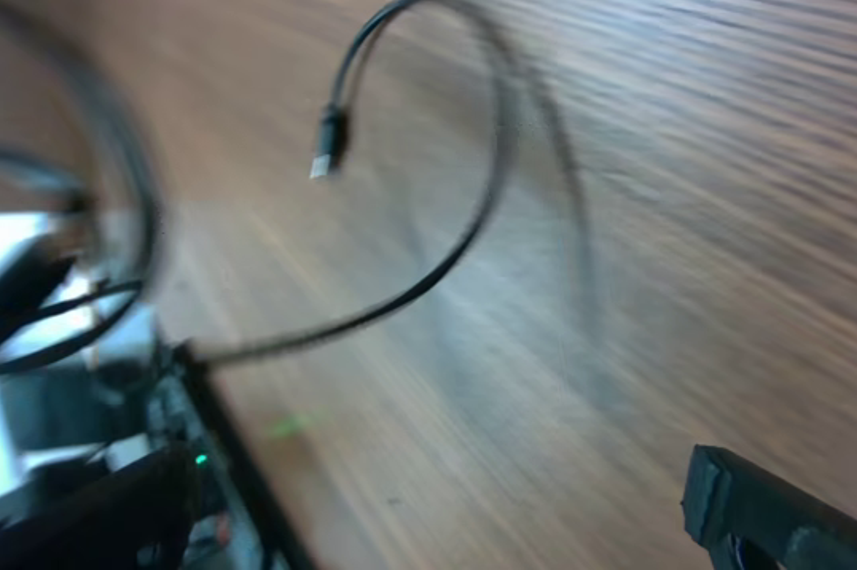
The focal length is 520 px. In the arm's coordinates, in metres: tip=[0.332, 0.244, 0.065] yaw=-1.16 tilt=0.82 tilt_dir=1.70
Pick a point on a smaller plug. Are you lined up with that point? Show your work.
Smaller plug: at (333, 132)
Going straight down, the gripper lands at: (643, 364)
Error right in the picture ≈ -0.159 m
Error up in the picture ≈ 0.068 m
Picture right, in the arm's axes = (cos(yaw), sin(yaw)) = (cos(-1.16), sin(-1.16)) = (0.399, -0.917)
Picture up, in the arm's axes = (-sin(yaw), cos(yaw)) = (0.917, 0.399)
Move = error right * picture right + error up * picture up = -0.159 * (0.399, -0.917) + 0.068 * (0.917, 0.399) = (-0.001, 0.173) m
Goal = tip + move = (0.332, 0.244) + (-0.001, 0.173) = (0.331, 0.417) m
Length of the move = sqrt((-0.001)^2 + 0.173^2) = 0.173 m
Lined up (within 0.02 m)? 0.173 >= 0.02, so no
